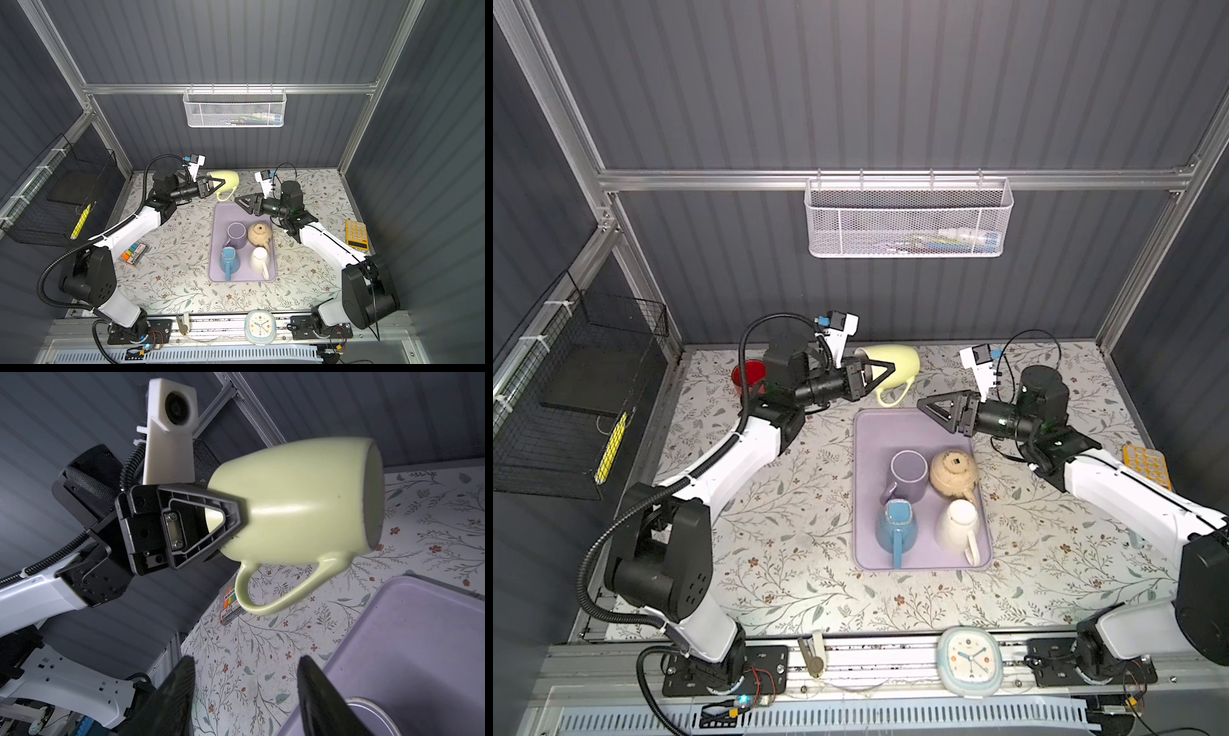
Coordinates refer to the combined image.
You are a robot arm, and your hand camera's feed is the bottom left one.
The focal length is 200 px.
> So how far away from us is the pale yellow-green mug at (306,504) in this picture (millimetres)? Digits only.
104
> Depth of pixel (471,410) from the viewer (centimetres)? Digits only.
31.8
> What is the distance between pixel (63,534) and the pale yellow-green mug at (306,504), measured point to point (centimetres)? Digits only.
71.1
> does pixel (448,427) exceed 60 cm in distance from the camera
No.
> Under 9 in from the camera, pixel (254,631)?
No.
